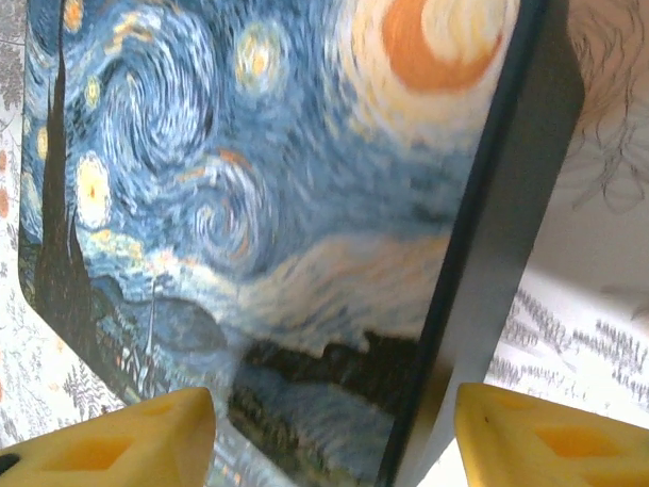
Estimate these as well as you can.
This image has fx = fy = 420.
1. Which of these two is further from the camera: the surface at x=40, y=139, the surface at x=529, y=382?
The surface at x=40, y=139
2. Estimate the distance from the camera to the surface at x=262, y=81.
Around 8.1 centimetres
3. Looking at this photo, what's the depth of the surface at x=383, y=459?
Around 7.2 centimetres
